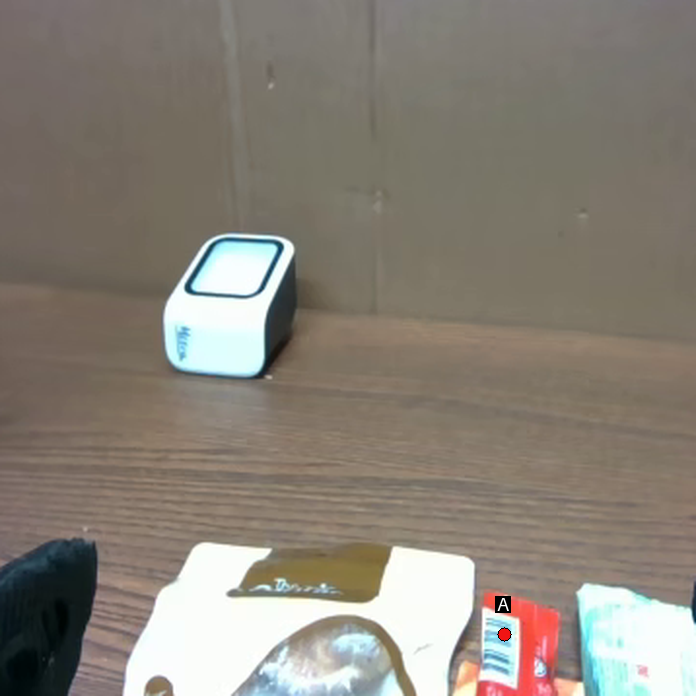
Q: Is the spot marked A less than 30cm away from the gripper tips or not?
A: yes
